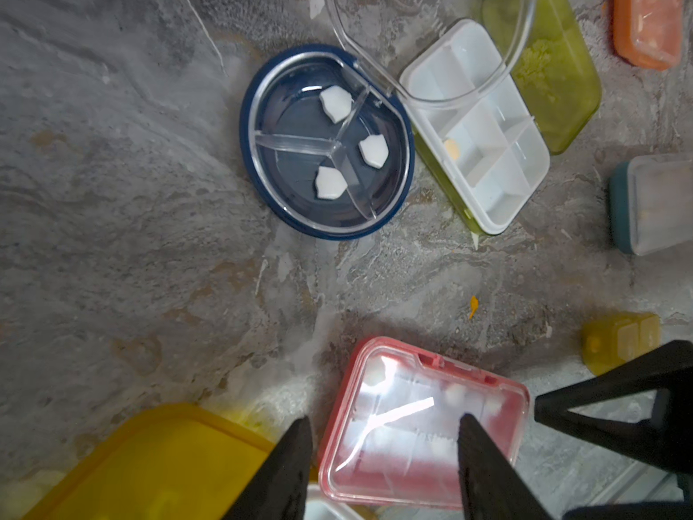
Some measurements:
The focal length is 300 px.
Query: Which way in the image would the blue-grey pillbox near (657, 203) need to slide to cover the dark round pillbox near (326, 141), left or right?
Result: left
Query: Pulled directly away from the camera, would the dark round pillbox near (326, 141) lead the way ahead of the blue-grey pillbox near (657, 203)?
Result: no
Query: Assuming the blue-grey pillbox near (657, 203) and the dark round pillbox near (326, 141) were identical in real size, which would cover more pixels, the blue-grey pillbox near (657, 203) or the dark round pillbox near (326, 141)?
Result: the dark round pillbox
Query: Were the blue-grey pillbox near (657, 203) and the dark round pillbox near (326, 141) swapped, would the camera then see the dark round pillbox near (326, 141) to the right or left of the blue-grey pillbox near (657, 203)?
Result: right
Query: Would the lime-green pillbox near (473, 125) appear on the right or left if this photo were shown mirrored?
Result: left
